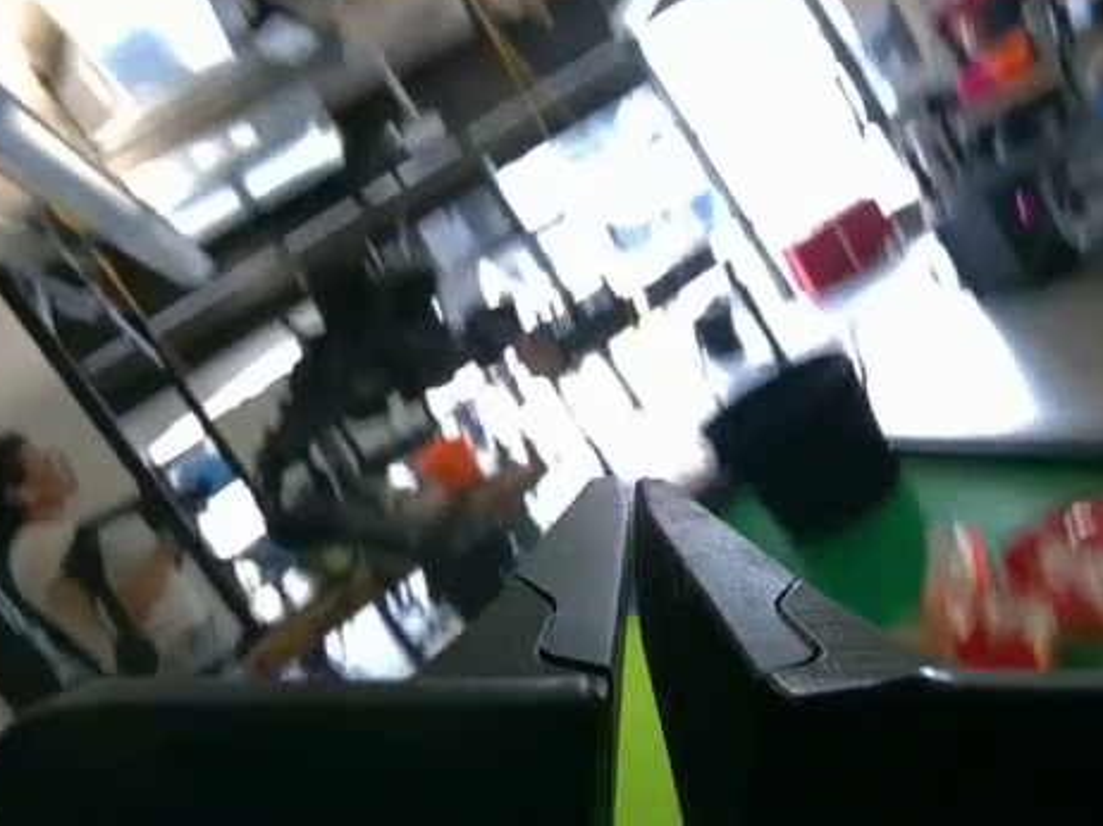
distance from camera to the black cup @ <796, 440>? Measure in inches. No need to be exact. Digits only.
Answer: 23
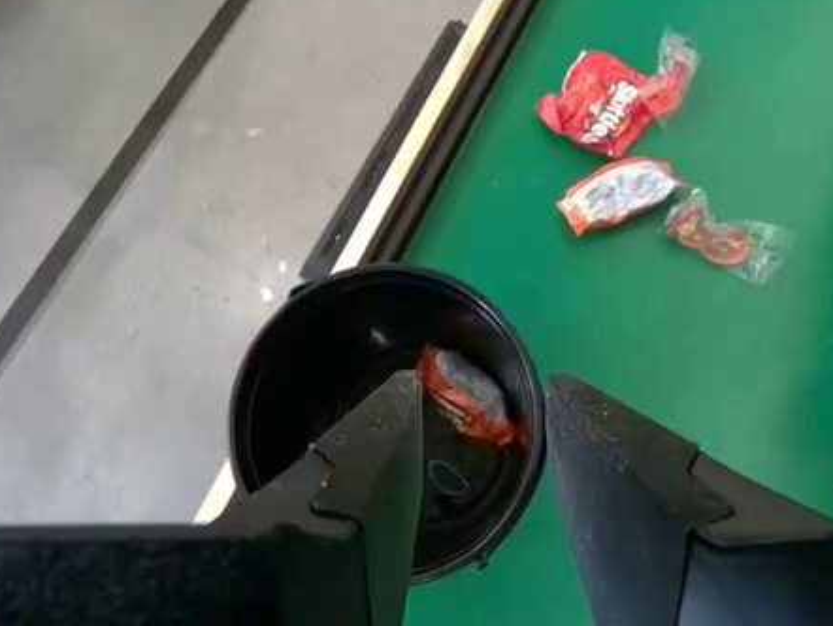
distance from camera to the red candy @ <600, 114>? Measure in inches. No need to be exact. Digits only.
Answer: 17
